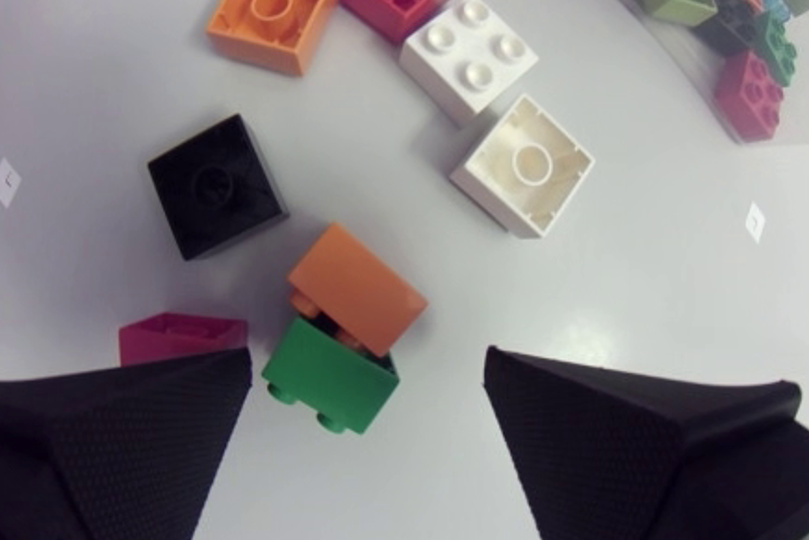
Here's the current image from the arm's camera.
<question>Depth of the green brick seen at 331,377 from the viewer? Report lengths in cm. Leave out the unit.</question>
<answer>10.3</answer>
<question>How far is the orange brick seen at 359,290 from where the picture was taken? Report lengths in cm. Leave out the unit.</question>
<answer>10.6</answer>
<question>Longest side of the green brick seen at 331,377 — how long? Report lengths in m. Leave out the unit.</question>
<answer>0.031</answer>
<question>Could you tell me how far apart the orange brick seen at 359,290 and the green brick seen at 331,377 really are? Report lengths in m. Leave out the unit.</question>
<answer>0.023</answer>
